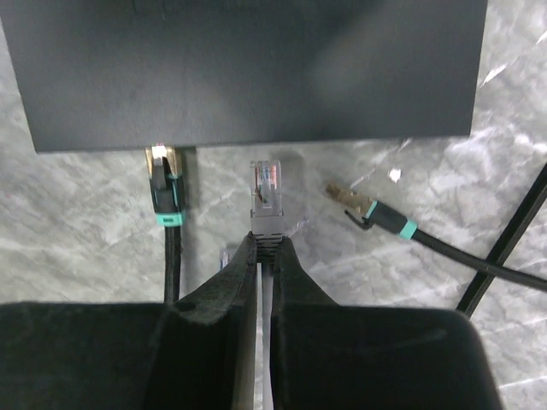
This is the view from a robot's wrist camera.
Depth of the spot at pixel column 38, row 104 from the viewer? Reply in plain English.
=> Estimated at 11.6 centimetres.
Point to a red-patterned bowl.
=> I can't find the red-patterned bowl in this picture.
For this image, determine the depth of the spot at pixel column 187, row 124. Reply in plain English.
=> 11.9 centimetres, roughly.
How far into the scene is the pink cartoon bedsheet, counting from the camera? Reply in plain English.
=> I don't see the pink cartoon bedsheet anywhere in the frame.
